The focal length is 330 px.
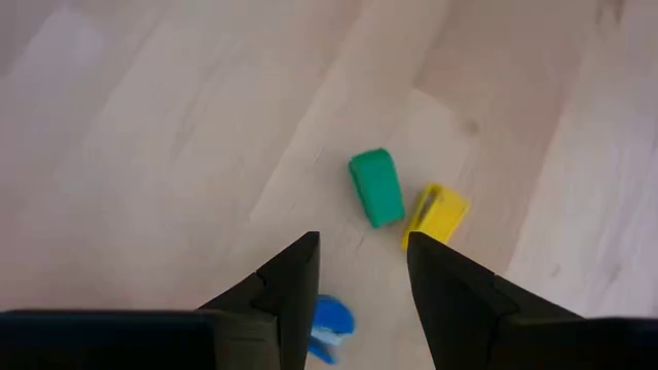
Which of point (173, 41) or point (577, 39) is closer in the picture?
point (173, 41)

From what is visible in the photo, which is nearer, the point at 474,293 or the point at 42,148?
the point at 474,293

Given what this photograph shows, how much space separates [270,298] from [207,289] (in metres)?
0.114

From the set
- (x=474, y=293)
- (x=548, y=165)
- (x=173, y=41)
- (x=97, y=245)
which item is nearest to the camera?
(x=474, y=293)

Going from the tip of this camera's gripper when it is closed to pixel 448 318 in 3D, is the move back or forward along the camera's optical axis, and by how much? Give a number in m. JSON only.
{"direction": "back", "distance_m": 0.034}

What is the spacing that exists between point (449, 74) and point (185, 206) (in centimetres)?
16.9

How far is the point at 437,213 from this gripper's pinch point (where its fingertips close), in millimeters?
69

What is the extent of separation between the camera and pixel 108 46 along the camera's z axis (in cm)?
17.3

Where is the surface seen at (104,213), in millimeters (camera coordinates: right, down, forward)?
(-110, 12, 159)

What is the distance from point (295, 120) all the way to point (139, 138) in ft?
0.262

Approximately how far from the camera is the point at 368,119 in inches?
7.44

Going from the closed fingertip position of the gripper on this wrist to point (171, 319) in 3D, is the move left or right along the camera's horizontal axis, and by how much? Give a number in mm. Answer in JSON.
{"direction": "left", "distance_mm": 27}

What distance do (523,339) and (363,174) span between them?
4.71 inches

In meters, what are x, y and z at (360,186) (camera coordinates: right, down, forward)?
(0.015, -0.001, 0.171)

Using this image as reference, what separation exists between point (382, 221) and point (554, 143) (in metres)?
0.128

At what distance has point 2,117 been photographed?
0.522 ft

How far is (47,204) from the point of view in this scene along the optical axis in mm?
156

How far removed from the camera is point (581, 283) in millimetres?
193

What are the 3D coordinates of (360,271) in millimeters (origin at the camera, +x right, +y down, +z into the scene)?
(15, 43, 174)

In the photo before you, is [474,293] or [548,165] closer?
[474,293]

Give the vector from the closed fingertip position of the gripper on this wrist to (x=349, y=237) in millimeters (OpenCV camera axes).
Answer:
(-1, 7, 67)

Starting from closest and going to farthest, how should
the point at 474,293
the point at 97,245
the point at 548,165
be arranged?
the point at 474,293 → the point at 97,245 → the point at 548,165

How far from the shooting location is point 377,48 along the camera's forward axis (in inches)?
7.76

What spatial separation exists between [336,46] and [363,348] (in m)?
0.166

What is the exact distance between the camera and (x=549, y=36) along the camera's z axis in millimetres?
219

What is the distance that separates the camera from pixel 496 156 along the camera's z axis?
198 mm

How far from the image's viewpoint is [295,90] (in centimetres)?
18.5
